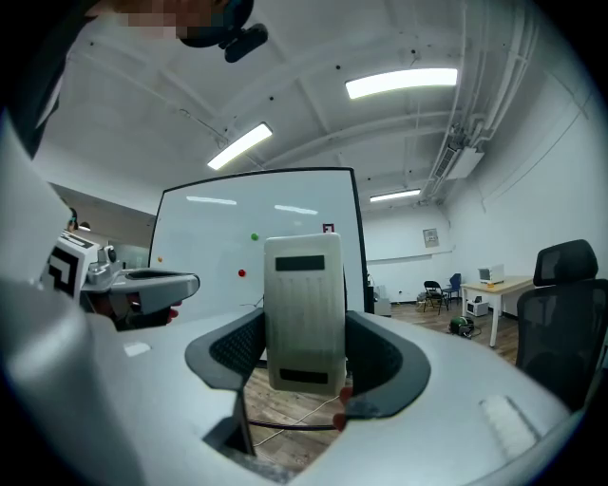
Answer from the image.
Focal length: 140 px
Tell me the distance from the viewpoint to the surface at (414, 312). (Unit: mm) 2822 millimeters
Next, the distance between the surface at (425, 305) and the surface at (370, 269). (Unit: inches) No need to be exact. 74 inches
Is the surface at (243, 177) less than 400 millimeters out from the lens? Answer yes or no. no
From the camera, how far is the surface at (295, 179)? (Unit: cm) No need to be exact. 66 centimeters
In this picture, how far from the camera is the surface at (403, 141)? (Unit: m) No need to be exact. 2.12 meters
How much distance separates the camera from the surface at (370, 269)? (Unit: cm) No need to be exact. 430 centimeters
